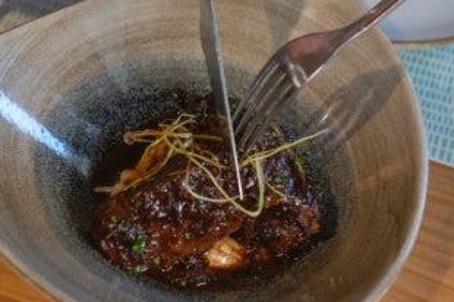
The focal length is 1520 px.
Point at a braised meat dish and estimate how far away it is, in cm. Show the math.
Pixel: (205, 205)
Opposite edges: (100, 205), (317, 205)
Span in pixels = 317 - 100 = 217 px
Real span ≈ 9.7 cm
Depth = focal length * real span / span in pixels = 1520 * 9.7 / 217 = 67.9 cm
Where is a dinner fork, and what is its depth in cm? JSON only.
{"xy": [322, 50], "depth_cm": 70.8}
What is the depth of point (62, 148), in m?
0.710
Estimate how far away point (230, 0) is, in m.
0.752
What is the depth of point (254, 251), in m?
0.677
